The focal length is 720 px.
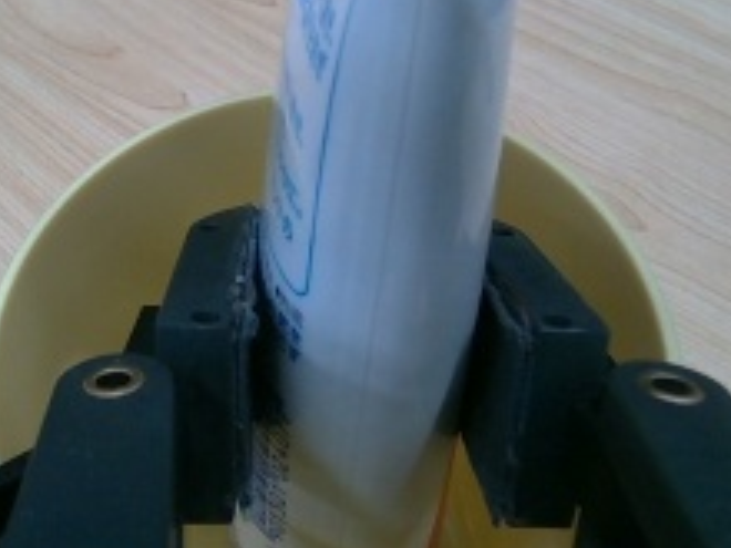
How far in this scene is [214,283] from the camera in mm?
81

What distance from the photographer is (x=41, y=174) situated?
0.231 meters

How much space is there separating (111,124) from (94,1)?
73 millimetres

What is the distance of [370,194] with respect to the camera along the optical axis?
0.062 meters

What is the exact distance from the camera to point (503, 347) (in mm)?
79

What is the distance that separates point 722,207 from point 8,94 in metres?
0.246

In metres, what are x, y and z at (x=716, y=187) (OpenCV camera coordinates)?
(0.110, -0.028, 0.239)

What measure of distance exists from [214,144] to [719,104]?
0.701 ft

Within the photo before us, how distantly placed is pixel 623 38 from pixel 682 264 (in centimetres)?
10.3

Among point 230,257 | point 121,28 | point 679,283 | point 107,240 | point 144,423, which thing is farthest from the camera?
point 121,28

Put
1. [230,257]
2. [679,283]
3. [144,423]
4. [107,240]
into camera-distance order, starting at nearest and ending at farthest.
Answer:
[144,423] < [230,257] < [107,240] < [679,283]

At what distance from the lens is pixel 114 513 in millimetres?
54

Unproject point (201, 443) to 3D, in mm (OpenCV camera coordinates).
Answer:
(-18, 18, 77)

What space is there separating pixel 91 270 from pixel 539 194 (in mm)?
68

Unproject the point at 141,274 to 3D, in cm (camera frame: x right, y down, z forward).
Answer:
(-3.3, 0.0, 10.3)

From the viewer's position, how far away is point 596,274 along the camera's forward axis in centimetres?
9.6

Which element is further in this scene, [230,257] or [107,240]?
[107,240]

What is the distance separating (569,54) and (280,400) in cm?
23.2

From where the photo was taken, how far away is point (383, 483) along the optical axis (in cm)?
8.1

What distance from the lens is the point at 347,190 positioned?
6.2cm

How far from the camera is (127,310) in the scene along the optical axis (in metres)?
0.104

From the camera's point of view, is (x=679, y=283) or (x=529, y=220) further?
(x=679, y=283)

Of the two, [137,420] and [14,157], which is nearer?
[137,420]
